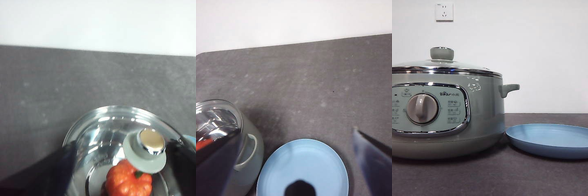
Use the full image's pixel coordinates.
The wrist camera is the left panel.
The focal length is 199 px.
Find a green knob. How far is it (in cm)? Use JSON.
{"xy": [149, 147], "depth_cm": 26.9}
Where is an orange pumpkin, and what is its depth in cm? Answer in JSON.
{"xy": [126, 187], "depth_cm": 31.2}
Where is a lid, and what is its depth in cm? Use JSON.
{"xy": [98, 132], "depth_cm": 37.3}
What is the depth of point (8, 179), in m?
0.08
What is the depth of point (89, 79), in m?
0.66
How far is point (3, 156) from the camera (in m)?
0.39
